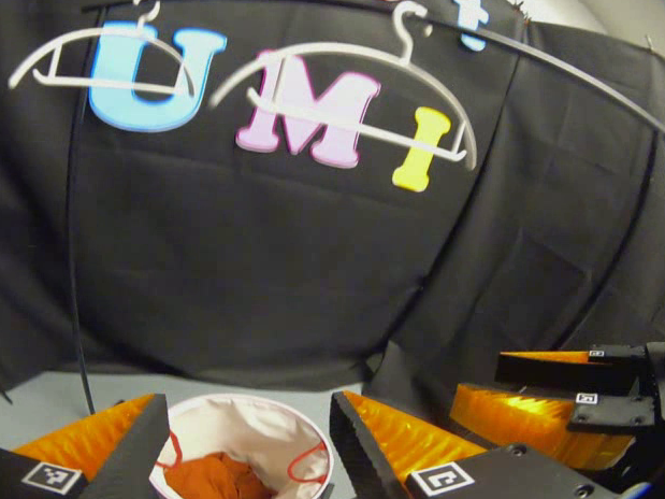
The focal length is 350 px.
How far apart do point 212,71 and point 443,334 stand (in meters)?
1.179

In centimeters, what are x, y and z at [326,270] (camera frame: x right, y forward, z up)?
(-1.8, 103.3, -7.1)

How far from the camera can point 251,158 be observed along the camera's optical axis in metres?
0.804

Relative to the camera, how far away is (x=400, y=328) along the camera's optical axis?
4.236 ft

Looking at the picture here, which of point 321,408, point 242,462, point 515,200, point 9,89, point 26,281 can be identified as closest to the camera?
point 9,89

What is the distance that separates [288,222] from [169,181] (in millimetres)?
338

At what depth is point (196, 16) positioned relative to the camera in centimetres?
58.0

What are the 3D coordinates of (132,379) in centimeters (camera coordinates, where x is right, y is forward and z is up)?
(-69.9, 101.9, -55.7)

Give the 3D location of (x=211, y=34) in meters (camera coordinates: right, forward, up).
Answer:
(-0.246, 0.614, 0.568)

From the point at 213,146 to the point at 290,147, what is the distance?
197 mm

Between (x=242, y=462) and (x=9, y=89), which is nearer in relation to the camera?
(x=9, y=89)

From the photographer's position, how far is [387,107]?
0.850m

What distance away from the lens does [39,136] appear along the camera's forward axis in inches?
21.66

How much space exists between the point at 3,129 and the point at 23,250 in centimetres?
40.1

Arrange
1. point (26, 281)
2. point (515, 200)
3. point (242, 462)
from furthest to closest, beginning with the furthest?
point (515, 200) > point (242, 462) > point (26, 281)

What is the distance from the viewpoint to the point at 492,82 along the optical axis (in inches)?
32.12

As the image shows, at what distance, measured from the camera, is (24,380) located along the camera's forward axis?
30.48 inches

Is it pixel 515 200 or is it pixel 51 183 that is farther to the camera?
pixel 515 200

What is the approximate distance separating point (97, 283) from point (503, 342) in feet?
4.059

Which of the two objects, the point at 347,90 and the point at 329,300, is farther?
the point at 329,300

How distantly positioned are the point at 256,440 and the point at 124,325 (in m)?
0.565

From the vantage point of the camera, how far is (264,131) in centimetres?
79.1

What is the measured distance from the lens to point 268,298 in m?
1.023
